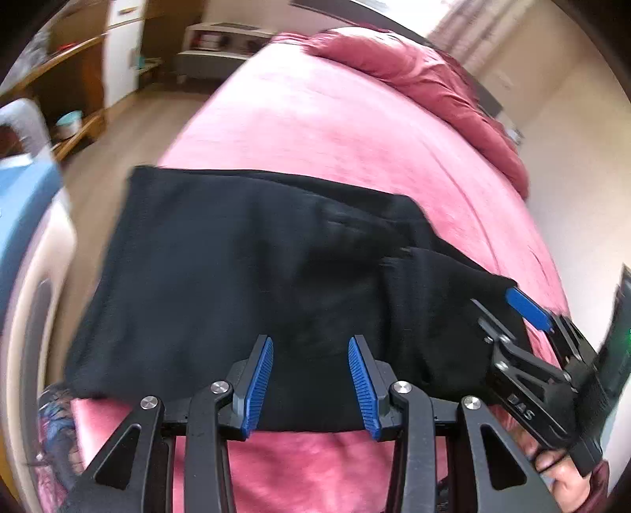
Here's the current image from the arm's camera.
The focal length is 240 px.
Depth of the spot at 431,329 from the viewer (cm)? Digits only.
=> 20.0
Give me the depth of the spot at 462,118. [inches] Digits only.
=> 32.5
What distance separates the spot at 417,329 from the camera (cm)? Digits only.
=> 19.5
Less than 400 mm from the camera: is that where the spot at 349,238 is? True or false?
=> true
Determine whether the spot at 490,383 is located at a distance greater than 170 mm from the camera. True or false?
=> false
